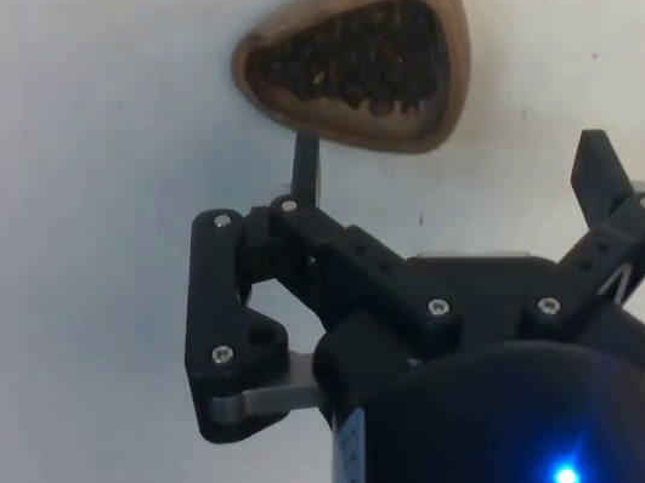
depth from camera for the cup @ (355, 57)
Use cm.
30.8
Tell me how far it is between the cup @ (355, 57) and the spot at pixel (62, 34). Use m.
0.127
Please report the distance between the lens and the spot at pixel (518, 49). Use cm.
30.2
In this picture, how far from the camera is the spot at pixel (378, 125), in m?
0.324
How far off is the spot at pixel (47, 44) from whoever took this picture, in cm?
33.0
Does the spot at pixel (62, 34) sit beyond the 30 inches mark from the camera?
no
